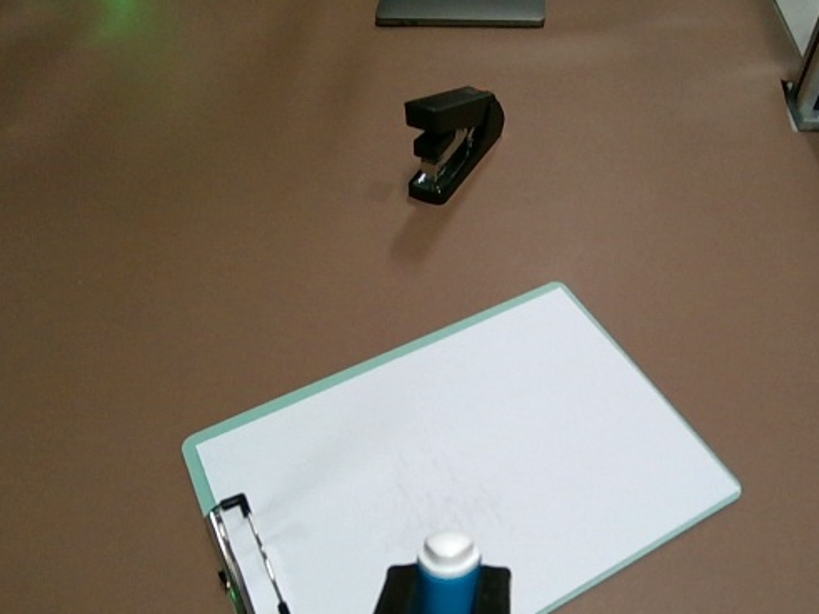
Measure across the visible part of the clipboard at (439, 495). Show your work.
Physical size ≈ 30.8 cm
Edges: (228, 585), (666, 400)
Size in pixels = √((666 − 228)² + (585 − 400)²) = 475 px
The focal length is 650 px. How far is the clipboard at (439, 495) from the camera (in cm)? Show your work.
Depth = focal length × physical size ÷ size in pixels = 650 × 30.8 ÷ 475 = 42.1 cm
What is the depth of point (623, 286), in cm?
53.0
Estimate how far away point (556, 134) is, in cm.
65.9
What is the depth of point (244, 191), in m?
0.60
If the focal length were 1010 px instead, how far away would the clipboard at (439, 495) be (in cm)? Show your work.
Depth = focal length × physical size ÷ size in pixels = 1010 × 30.8 ÷ 475 = 65.5 cm
